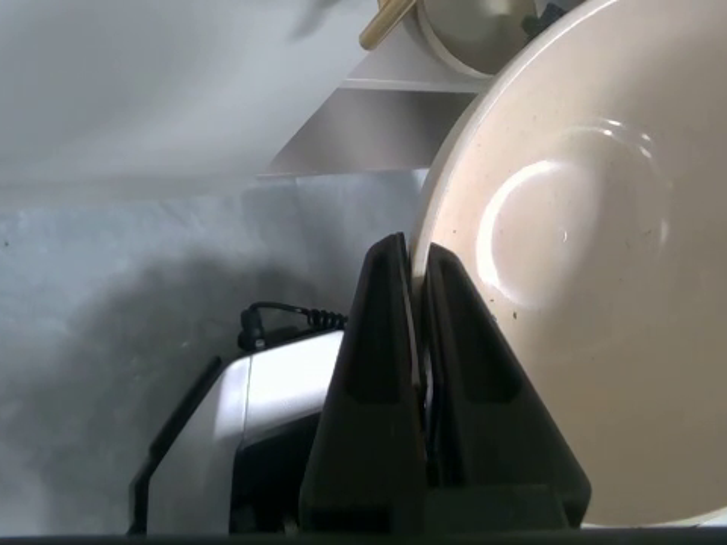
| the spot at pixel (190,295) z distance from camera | 72 cm |
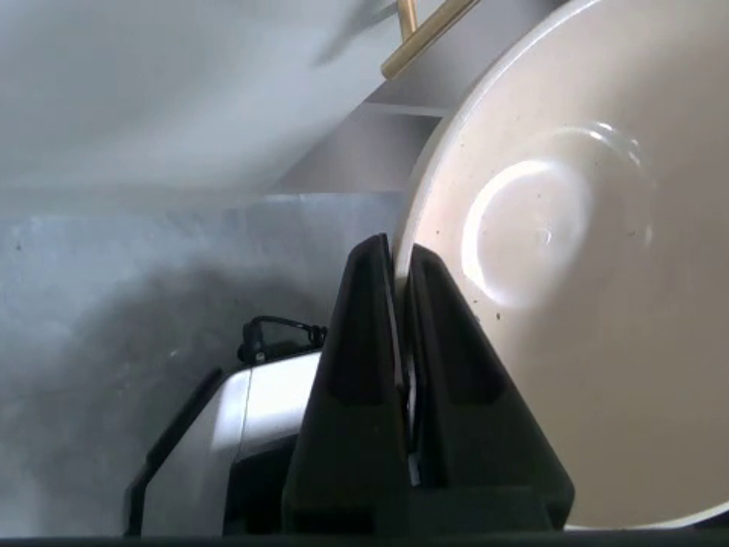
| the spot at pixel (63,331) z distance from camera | 64 cm |
